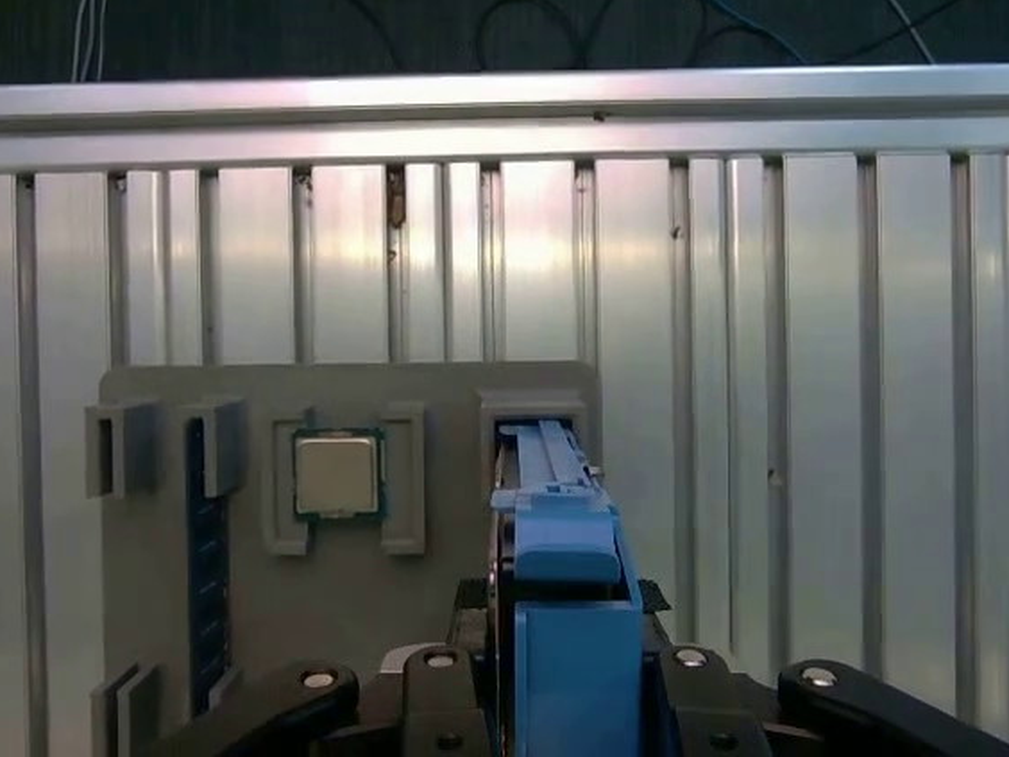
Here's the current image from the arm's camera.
Let me know the depth of the small silver chip @ (337,462). I need it in centimeters. A rough figure will do. Tell me briefly.

The small silver chip @ (337,462) sits 28 centimeters from the camera.

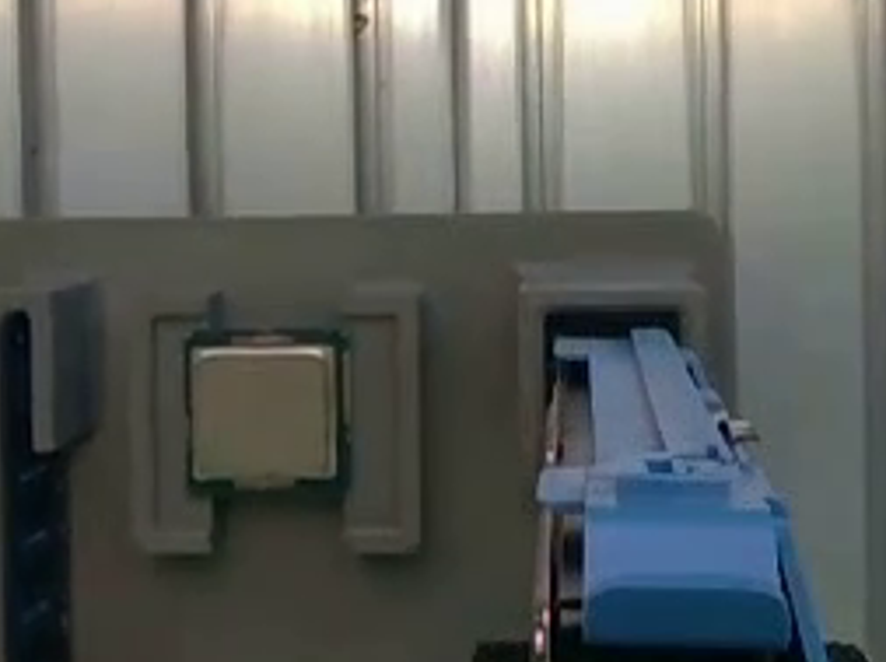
Let me know the depth of the small silver chip @ (260,397). I need it in centimeters. A rough figure will do. Tell me briefly.

The small silver chip @ (260,397) sits 31 centimeters from the camera.

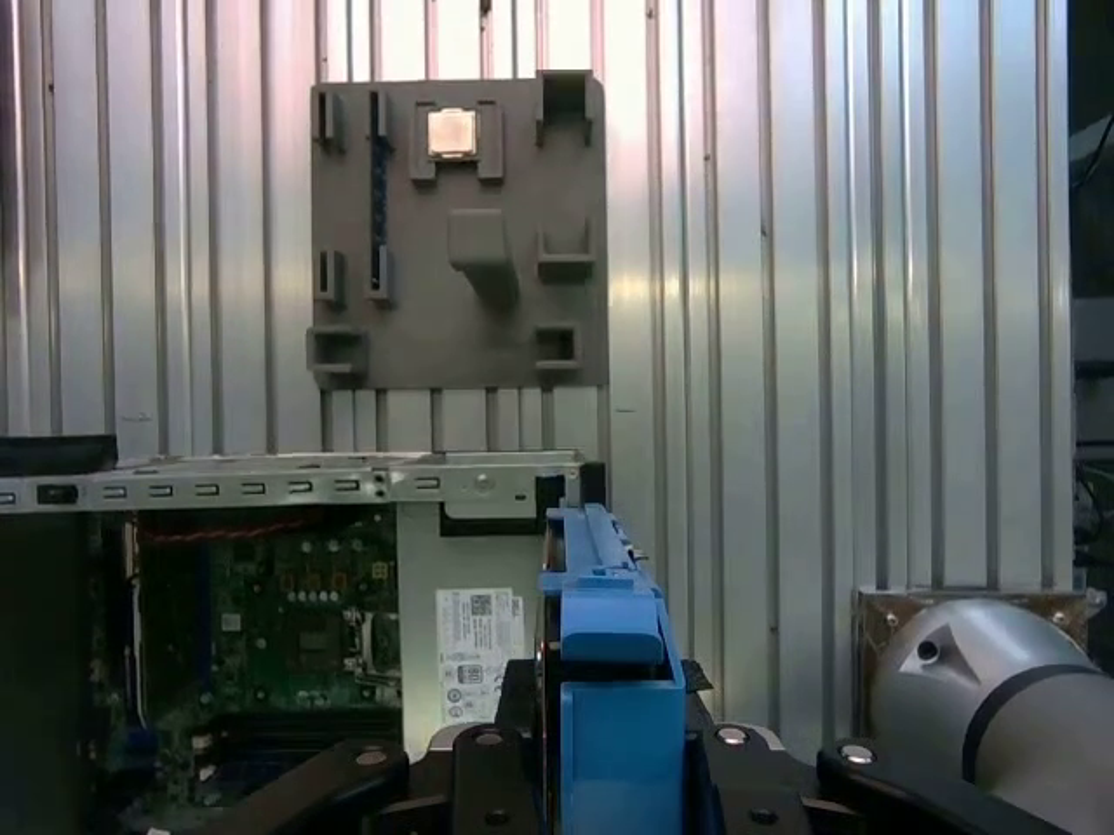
Let me know the depth of the small silver chip @ (449,126). I need it in centimeters. A rough figure will do. Tell me briefly.

The small silver chip @ (449,126) sits 47 centimeters from the camera.

